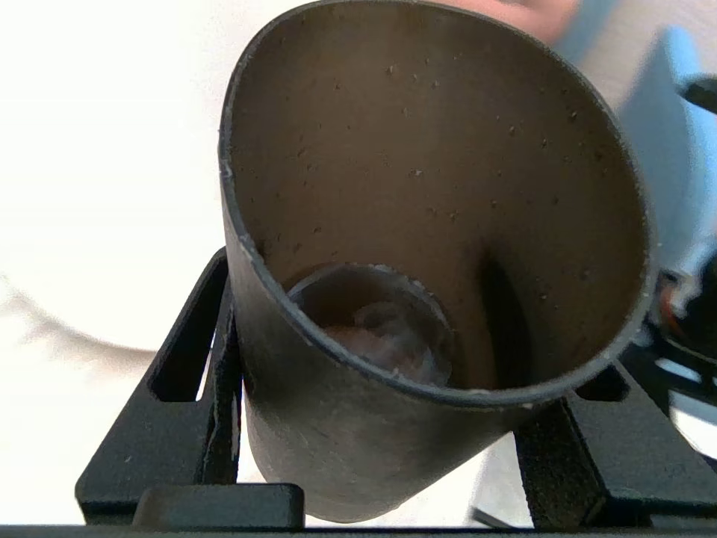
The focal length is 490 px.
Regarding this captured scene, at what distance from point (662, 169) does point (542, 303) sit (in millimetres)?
763

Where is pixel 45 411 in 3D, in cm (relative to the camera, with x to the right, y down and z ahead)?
(-17.0, 7.8, 25.1)

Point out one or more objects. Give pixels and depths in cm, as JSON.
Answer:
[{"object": "cup", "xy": [441, 208], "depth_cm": 10.6}]

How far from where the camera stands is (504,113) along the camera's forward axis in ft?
0.286

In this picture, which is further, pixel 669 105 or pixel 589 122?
pixel 669 105

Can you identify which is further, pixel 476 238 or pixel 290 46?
pixel 476 238

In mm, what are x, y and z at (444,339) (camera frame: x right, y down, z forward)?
(20, 17, 117)

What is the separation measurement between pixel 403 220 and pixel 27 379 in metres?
0.256

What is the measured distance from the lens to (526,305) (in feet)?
0.302

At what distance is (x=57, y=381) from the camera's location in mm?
262

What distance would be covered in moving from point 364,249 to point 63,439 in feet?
0.727

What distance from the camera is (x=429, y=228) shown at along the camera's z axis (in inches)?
4.38

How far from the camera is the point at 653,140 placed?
0.771m

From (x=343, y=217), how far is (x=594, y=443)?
69mm

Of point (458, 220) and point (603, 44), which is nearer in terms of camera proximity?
point (458, 220)

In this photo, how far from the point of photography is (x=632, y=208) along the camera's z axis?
70 millimetres

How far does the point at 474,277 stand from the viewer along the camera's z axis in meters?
0.107

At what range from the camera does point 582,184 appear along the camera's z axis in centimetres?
7.9
